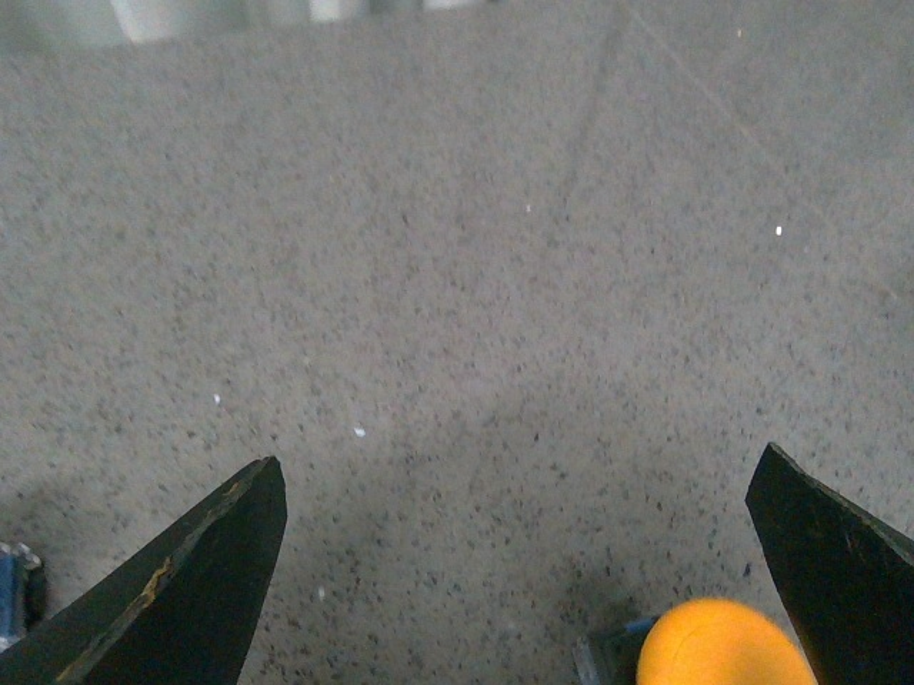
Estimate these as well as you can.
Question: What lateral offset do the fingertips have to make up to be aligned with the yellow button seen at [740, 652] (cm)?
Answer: 5.1 centimeters right, approximately.

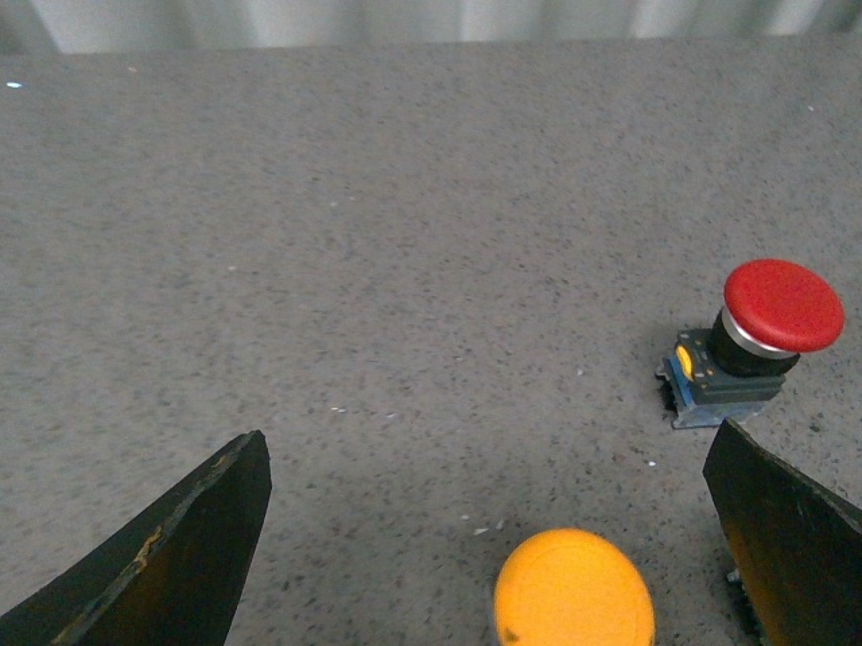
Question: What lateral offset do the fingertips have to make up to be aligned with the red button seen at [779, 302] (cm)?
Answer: 11.0 centimeters right, approximately.

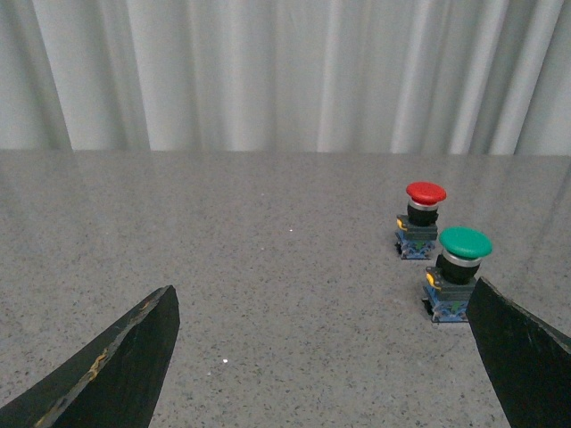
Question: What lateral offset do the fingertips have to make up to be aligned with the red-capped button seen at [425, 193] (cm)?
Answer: 12.7 centimeters right, approximately.

